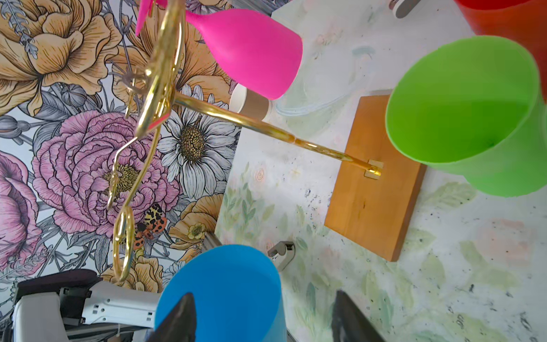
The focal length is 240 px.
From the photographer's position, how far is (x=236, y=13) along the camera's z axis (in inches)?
9.87

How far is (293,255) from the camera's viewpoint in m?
0.477

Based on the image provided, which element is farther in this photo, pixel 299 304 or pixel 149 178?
pixel 149 178

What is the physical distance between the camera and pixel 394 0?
383 millimetres

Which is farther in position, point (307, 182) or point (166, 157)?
point (166, 157)

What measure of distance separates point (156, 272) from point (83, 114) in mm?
499

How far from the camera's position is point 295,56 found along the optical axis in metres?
0.277

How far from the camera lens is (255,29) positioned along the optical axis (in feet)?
0.831

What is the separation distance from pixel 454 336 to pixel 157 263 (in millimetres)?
775

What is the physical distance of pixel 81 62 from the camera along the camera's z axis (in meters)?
0.558

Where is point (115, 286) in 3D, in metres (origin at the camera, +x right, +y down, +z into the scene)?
(-0.324, 0.221, 0.468)

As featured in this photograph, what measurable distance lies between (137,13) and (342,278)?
2.482ft

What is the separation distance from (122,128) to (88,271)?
35.1 cm

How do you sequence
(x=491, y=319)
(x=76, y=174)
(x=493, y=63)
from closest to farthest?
(x=493, y=63)
(x=491, y=319)
(x=76, y=174)

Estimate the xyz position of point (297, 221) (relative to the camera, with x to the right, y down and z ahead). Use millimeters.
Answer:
(48, 98, 491)

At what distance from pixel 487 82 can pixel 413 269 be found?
220 mm

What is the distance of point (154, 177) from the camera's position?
2.315 feet

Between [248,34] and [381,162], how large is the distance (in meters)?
0.243

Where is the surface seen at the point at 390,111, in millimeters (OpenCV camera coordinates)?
(97, -47, 200)

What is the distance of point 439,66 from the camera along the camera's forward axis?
0.187 metres

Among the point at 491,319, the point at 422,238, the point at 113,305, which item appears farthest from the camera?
the point at 113,305

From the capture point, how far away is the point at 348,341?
7.4cm
